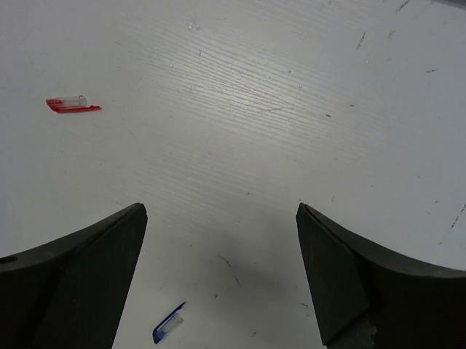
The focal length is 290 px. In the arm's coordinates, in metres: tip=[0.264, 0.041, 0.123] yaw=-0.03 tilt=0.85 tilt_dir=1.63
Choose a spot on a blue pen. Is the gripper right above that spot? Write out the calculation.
Blue pen: at (170, 323)
Where the gripper would land: (237, 191)
Gap right in the picture: about -0.064 m
Gap up in the picture: about -0.131 m
Picture right, in the arm's axes = (cos(yaw), sin(yaw)) = (cos(-0.03), sin(-0.03)) = (1.000, -0.030)
Picture up, in the arm's axes = (-sin(yaw), cos(yaw)) = (0.030, 1.000)
Move = gap right * picture right + gap up * picture up = -0.064 * (1.000, -0.030) + (-0.131) * (0.030, 1.000) = (-0.068, -0.129) m
Goal = tip + move = (0.264, 0.041) + (-0.068, -0.129) = (0.196, -0.088) m
Length of the move = sqrt((-0.068)^2 + (-0.129)^2) = 0.146 m
Lined up (within 0.02 m)? 0.146 >= 0.02, so no
